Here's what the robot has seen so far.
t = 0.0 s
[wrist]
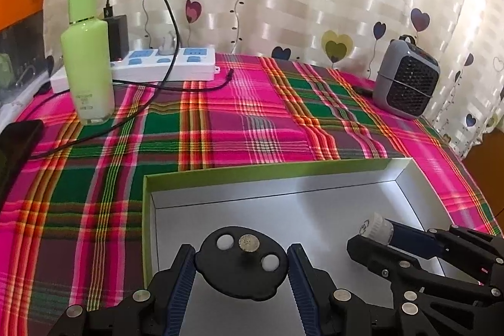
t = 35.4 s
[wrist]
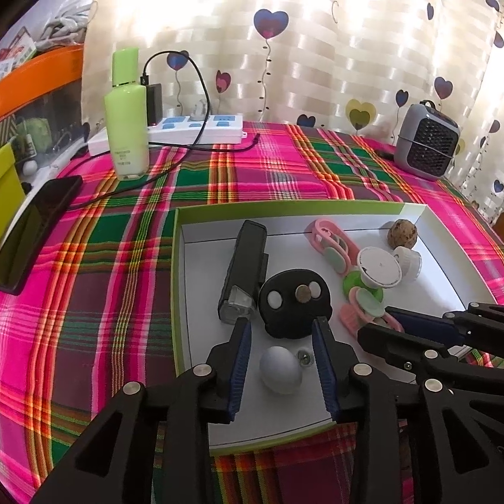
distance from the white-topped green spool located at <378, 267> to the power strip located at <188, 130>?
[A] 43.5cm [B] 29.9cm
[B]
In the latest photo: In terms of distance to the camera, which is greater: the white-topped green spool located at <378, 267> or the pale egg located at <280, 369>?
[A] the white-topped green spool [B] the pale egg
[A]
